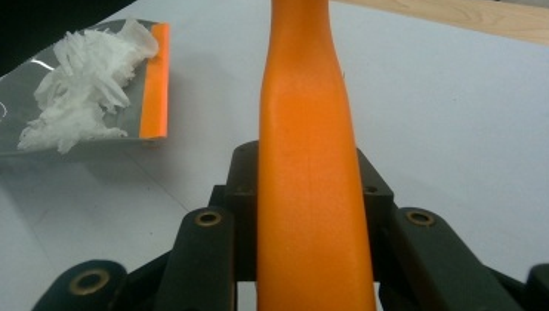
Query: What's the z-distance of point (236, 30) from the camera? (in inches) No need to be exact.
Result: Around 15 in.
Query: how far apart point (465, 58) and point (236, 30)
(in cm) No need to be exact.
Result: Around 25 cm.
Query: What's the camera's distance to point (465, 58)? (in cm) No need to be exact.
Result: Around 29 cm.
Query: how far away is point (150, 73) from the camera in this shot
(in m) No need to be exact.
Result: Around 0.25 m.
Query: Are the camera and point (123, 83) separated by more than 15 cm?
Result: Yes.
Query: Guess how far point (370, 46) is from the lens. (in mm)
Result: Around 322 mm.
